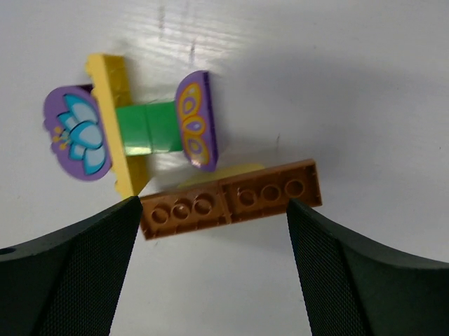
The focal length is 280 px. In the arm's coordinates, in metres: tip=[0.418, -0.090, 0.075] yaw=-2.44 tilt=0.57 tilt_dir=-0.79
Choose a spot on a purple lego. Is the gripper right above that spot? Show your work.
Purple lego: at (192, 99)
Going straight down, the gripper lands at: (218, 180)
Gap right in the picture ≈ -0.015 m
Gap up in the picture ≈ 0.052 m
Picture right, in the arm's axes = (cos(yaw), sin(yaw)) = (cos(-2.44), sin(-2.44)) = (-0.764, -0.645)
Picture up, in the arm's axes = (-sin(yaw), cos(yaw)) = (0.645, -0.764)
Move = gap right × picture right + gap up × picture up = -0.015 × (-0.764, -0.645) + 0.052 × (0.645, -0.764) = (0.045, -0.030) m
Goal = tip + move = (0.418, -0.090) + (0.045, -0.030) = (0.463, -0.120) m
Distance to move = √(0.045² + (-0.030)²) = 0.054 m
Lined up (within 0.02 m)? 0.054 ≥ 0.02, so no
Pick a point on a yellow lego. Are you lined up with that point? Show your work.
Yellow lego: at (106, 69)
Going straight down, the gripper lands at: (218, 180)
Gap right in the picture ≈ -0.068 m
Gap up in the picture ≈ 0.070 m
Picture right, in the arm's axes = (cos(yaw), sin(yaw)) = (cos(-2.44), sin(-2.44)) = (-0.764, -0.645)
Picture up, in the arm's axes = (-sin(yaw), cos(yaw)) = (0.645, -0.764)
Move = gap right × picture right + gap up × picture up = -0.068 × (-0.764, -0.645) + 0.070 × (0.645, -0.764) = (0.097, -0.010) m
Goal = tip + move = (0.418, -0.090) + (0.097, -0.010) = (0.515, -0.100) m
Distance to move = √(0.097² + (-0.010)²) = 0.098 m
Lined up (within 0.02 m)? 0.098 ≥ 0.02, so no
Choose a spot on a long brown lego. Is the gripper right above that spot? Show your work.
Long brown lego: at (259, 194)
Going straight down, the gripper lands at: (218, 180)
Gap right in the picture ≈ 0.028 m
Gap up in the picture ≈ -0.009 m
Picture right, in the arm's axes = (cos(yaw), sin(yaw)) = (cos(-2.44), sin(-2.44)) = (-0.764, -0.645)
Picture up, in the arm's axes = (-sin(yaw), cos(yaw)) = (0.645, -0.764)
Move = gap right × picture right + gap up × picture up = 0.028 × (-0.764, -0.645) + (-0.009) × (0.645, -0.764) = (-0.027, -0.011) m
Goal = tip + move = (0.418, -0.090) + (-0.027, -0.011) = (0.391, -0.101) m
Distance to move = √((-0.027)² + (-0.011)²) = 0.029 m
Lined up (within 0.02 m)? 0.029 ≥ 0.02, so no
